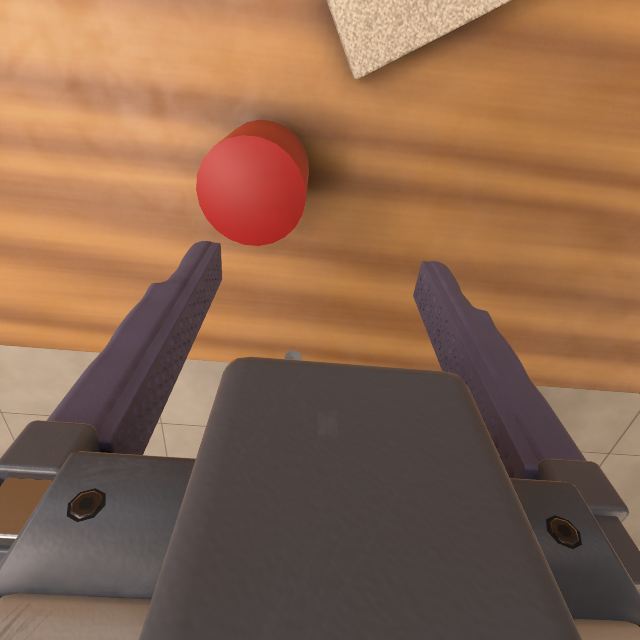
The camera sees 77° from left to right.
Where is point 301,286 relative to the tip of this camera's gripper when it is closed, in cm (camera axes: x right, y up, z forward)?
(-1.8, 1.1, 21.7)

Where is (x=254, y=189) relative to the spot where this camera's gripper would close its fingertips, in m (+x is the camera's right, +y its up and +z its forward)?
(-0.041, 0.061, 0.084)

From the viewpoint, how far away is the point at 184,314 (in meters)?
0.12

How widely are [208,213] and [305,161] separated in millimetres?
84

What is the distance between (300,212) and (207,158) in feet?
0.21

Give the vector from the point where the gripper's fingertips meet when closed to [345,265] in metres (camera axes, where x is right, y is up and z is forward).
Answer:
(0.023, 0.030, 0.205)

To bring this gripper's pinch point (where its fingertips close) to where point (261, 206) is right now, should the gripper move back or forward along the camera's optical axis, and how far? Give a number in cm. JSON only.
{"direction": "forward", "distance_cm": 8.9}

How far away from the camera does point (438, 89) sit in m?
0.29

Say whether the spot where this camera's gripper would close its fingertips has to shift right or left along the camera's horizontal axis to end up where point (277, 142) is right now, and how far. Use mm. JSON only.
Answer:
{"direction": "left", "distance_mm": 26}

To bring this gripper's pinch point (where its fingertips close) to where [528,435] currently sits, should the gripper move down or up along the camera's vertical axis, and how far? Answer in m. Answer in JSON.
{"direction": "down", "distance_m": 0.046}

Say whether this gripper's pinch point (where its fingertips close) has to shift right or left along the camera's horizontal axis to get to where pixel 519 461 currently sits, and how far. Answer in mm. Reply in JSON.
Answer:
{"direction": "right", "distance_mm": 41}

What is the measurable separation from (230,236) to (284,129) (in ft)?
0.30

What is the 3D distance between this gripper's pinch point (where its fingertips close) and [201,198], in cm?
13.2

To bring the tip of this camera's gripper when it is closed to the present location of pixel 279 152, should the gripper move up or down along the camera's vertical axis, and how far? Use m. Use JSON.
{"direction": "up", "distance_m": 0.080}

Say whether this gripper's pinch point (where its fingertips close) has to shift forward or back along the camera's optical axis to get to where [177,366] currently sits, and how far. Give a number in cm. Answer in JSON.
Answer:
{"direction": "back", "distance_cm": 5.4}

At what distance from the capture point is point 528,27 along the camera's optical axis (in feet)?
0.90

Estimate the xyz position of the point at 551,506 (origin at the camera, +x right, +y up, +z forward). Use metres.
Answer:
(0.035, -0.028, 0.062)

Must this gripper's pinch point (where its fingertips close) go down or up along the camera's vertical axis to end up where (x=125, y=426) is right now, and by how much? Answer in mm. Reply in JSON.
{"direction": "down", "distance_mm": 43}

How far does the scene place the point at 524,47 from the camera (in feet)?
0.92

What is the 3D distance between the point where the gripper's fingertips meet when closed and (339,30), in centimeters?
19.3
